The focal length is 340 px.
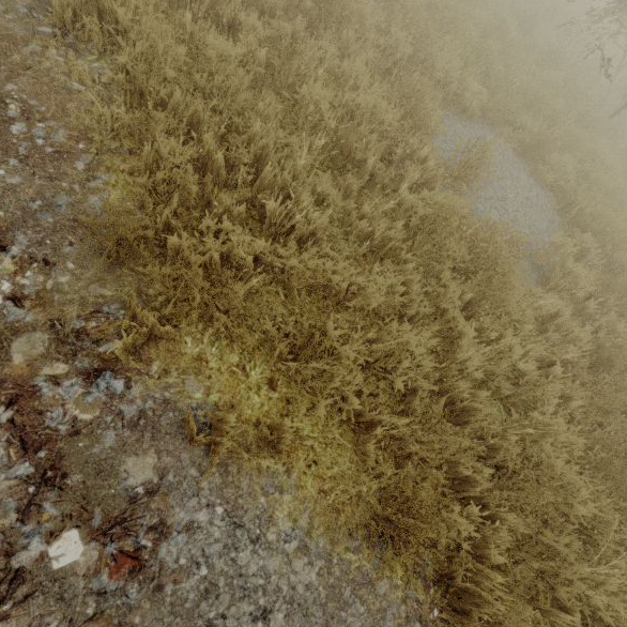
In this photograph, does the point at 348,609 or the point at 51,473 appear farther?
the point at 348,609

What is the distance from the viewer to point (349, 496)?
242 centimetres

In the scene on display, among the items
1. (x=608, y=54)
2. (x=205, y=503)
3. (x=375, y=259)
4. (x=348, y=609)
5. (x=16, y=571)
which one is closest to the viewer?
(x=16, y=571)

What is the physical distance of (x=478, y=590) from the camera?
241 centimetres

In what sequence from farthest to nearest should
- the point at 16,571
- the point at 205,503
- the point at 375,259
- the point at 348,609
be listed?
the point at 375,259
the point at 348,609
the point at 205,503
the point at 16,571

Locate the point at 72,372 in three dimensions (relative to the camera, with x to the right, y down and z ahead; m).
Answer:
(-1.43, 0.35, 2.02)

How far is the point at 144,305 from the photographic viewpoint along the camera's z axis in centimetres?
236

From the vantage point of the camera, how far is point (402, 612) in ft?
7.88

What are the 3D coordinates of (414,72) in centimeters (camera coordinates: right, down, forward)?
(162, -387, 551)

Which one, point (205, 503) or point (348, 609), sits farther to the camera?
point (348, 609)

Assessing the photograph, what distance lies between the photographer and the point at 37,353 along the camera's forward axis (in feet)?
6.49

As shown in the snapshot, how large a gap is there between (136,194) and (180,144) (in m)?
0.52

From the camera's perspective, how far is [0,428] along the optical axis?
178 centimetres

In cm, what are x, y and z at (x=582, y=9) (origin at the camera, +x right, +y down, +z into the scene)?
(1267, -1435, 1623)

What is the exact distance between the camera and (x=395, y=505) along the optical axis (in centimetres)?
248

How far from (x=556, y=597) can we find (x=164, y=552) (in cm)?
340

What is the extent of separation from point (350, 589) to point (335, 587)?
0.12 meters

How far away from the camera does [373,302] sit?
274cm

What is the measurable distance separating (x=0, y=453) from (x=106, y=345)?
2.38ft

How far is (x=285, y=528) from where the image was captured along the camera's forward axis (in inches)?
88.5

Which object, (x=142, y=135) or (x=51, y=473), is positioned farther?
(x=142, y=135)

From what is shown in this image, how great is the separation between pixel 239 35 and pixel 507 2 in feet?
36.4

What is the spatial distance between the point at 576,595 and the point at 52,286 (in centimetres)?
458
